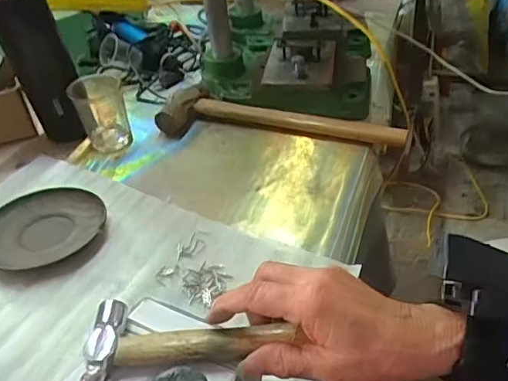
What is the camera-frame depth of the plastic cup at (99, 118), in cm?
63.8
